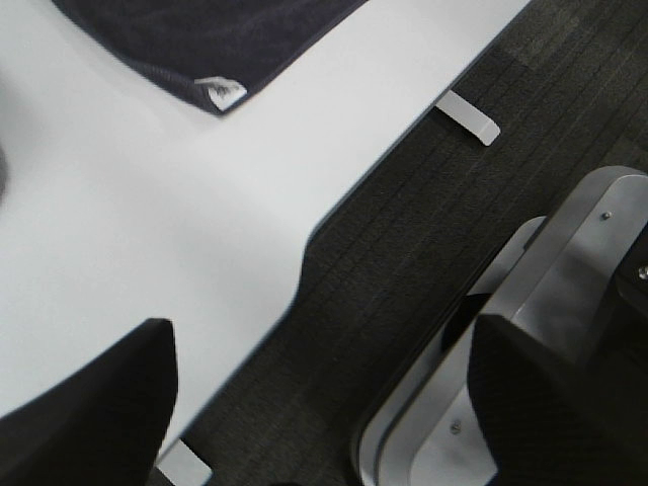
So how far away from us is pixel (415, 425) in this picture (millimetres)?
around 490 millimetres
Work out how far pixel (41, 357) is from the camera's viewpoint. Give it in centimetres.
around 32 centimetres
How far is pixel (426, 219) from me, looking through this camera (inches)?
around 45 inches
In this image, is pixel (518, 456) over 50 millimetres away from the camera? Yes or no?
yes
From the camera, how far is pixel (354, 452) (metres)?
around 0.69 metres
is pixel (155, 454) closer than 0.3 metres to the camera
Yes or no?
yes
